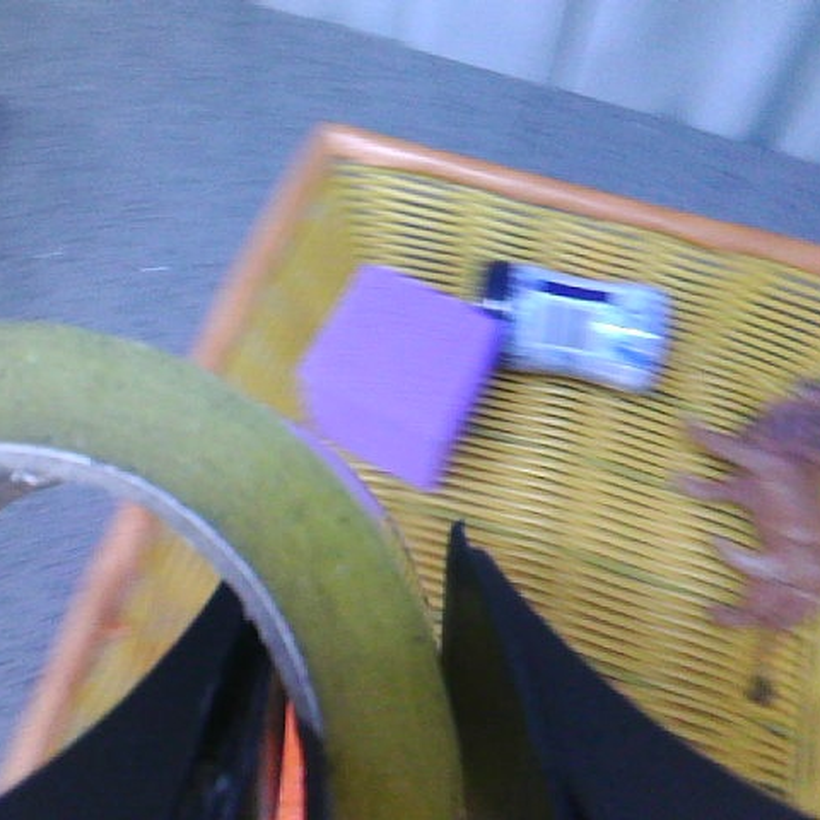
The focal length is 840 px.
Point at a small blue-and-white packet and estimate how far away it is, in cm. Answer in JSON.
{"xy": [581, 327], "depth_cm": 36.2}
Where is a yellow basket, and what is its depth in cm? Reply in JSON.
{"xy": [301, 224], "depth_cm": 36.0}
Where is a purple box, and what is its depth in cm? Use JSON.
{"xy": [393, 366], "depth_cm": 32.8}
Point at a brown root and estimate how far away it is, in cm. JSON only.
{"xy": [778, 496], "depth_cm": 34.7}
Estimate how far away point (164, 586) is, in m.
0.308
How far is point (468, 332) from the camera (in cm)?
33.6
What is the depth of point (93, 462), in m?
0.099
